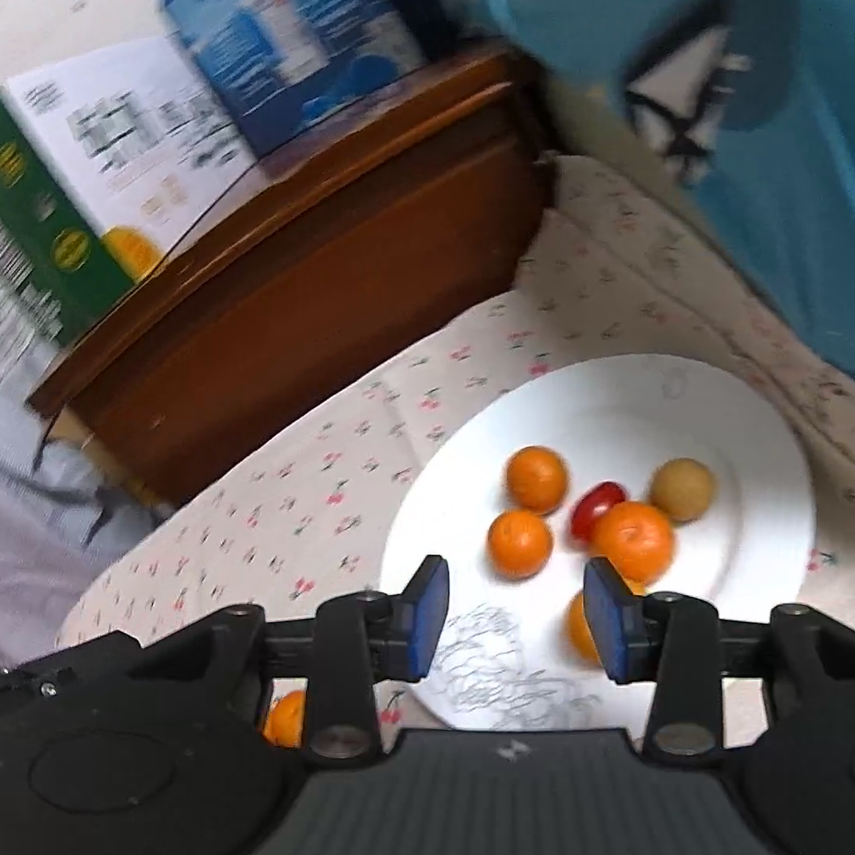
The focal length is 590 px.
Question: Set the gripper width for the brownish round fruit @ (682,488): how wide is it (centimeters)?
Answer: 2.7 centimeters.

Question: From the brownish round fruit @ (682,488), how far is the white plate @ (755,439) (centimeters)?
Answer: 4.5 centimeters.

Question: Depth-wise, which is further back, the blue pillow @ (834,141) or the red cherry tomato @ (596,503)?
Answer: The red cherry tomato.

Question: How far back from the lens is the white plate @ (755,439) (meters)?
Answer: 0.238 meters.

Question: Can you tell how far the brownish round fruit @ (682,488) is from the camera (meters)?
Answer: 0.225 meters.

